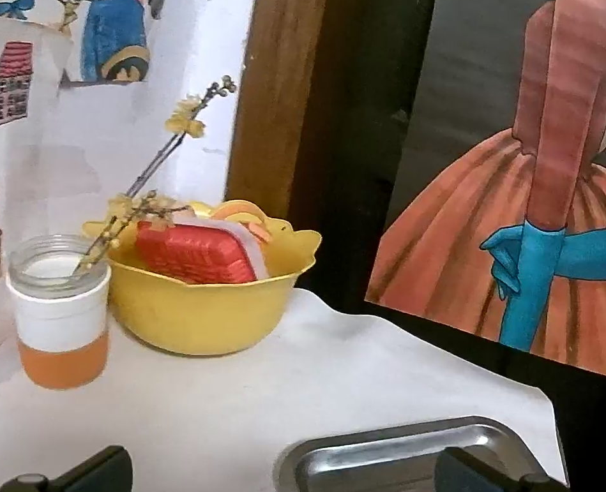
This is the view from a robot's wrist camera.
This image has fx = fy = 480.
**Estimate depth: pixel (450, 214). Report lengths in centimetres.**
around 70.8 cm

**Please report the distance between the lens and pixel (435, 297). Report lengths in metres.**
around 0.757 m

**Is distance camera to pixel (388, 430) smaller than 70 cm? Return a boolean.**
true

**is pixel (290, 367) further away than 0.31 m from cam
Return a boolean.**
true

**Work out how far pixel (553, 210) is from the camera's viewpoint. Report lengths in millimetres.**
around 662 mm

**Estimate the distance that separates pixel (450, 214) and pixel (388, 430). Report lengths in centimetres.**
around 44.7 cm

